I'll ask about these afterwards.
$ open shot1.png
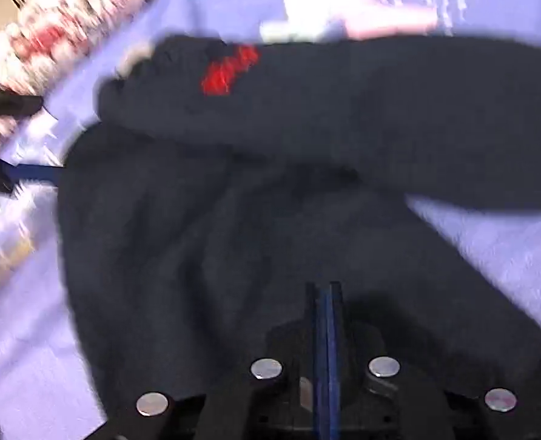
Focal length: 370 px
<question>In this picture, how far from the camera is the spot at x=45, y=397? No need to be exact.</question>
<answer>It's about 182 millimetres away.</answer>
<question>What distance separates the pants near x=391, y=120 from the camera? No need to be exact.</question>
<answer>That's 150 millimetres.</answer>
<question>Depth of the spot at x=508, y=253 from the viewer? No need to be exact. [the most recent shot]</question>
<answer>Maybe 124 millimetres.</answer>
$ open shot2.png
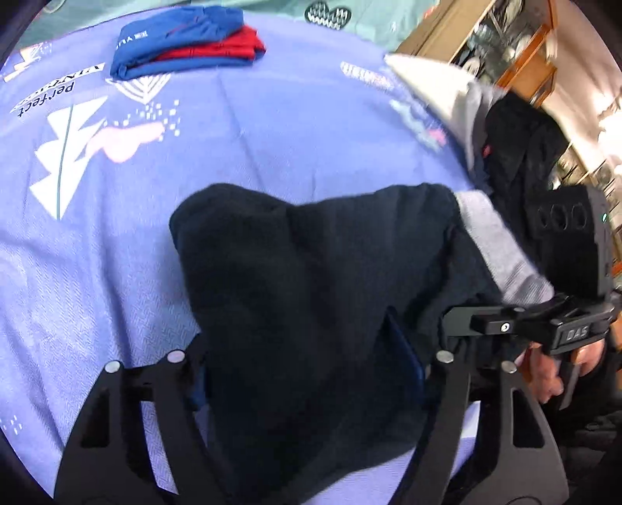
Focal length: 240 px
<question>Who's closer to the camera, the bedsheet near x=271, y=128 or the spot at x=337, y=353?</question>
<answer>It's the spot at x=337, y=353.</answer>
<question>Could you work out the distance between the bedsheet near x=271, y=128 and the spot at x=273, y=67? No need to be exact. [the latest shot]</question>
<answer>152 millimetres</answer>
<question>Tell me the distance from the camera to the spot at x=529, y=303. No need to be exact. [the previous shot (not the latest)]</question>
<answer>Roughly 110 millimetres from the viewpoint.</answer>
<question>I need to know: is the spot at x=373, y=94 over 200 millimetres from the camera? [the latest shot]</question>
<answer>Yes</answer>
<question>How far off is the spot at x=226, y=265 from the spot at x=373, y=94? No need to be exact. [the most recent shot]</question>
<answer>roughly 461 millimetres</answer>
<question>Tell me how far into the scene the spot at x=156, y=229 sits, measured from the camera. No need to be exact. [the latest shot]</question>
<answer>Estimated at 143 millimetres.</answer>
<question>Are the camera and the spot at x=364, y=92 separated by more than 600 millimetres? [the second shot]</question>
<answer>No</answer>
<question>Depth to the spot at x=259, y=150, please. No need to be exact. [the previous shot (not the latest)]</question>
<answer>It's about 182 millimetres away.</answer>
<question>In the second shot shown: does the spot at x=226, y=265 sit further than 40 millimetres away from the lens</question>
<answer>Yes</answer>
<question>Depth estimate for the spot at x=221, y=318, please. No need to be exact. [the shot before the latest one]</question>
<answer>161 millimetres, roughly.</answer>
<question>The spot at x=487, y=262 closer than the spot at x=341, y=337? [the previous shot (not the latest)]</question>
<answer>No</answer>
